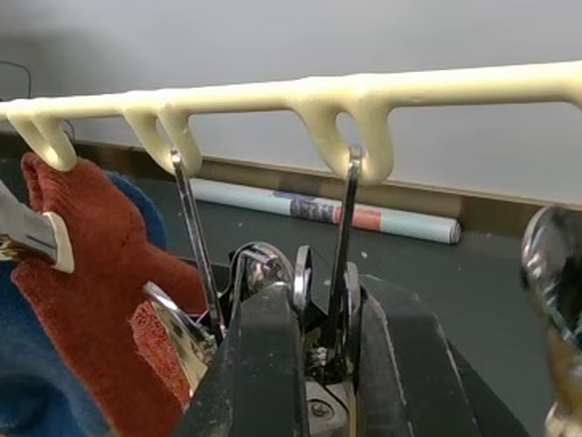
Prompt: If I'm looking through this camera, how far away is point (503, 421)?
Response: 6.8 cm.

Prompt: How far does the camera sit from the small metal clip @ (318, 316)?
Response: 10.1 cm.

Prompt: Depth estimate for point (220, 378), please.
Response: 7.2 cm.

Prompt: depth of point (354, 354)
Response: 9.6 cm.

